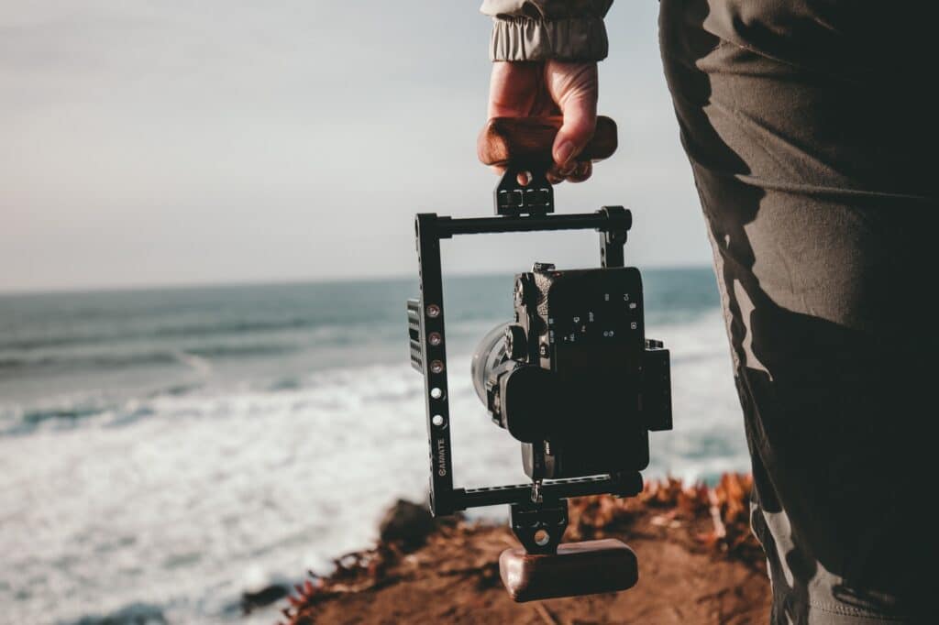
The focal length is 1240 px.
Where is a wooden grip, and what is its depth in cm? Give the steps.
Pixel: (569, 571)
Edge pixels: (502, 577), (637, 564)
Size in pixels = sqrt((637 - 502)^2 + (577 - 564)^2) = 136 px
Physical size: about 8.4 cm
Depth = focal length * physical size / size in pixels = 1240 * 8.4 / 136 = 76.6 cm
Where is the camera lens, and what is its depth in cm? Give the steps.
Pixel: (488, 358)
Edge pixels: (476, 395), (501, 323)
Size in pixels = sqrt((501 - 476)^2 + (395 - 323)^2) = 76 px
Physical size: about 4.9 cm
Depth = focal length * physical size / size in pixels = 1240 * 4.9 / 76 = 79.9 cm
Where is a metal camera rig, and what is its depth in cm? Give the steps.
Pixel: (434, 364)
Edge pixels: (516, 150), (528, 552)
Size in pixels = sqrt((528 - 516)^2 + (552 - 150)^2) = 402 px
Physical size: about 24.6 cm
Depth = focal length * physical size / size in pixels = 1240 * 24.6 / 402 = 75.9 cm
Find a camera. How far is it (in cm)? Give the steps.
Pixel: (577, 374)
Edge pixels: (552, 265), (591, 475)
Size in pixels = sqrt((591 - 552)^2 + (475 - 265)^2) = 214 px
Physical size: about 12.6 cm
Depth = focal length * physical size / size in pixels = 1240 * 12.6 / 214 = 73.0 cm
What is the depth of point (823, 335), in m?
0.61
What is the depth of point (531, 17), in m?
0.74
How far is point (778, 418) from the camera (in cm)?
62.7
